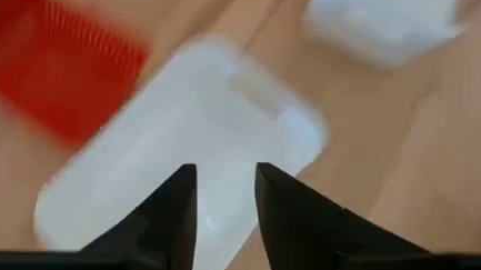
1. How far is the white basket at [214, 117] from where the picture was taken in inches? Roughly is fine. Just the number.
14
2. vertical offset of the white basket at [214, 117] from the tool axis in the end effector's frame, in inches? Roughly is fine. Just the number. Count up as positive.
-3
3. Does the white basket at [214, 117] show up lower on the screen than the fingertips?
no
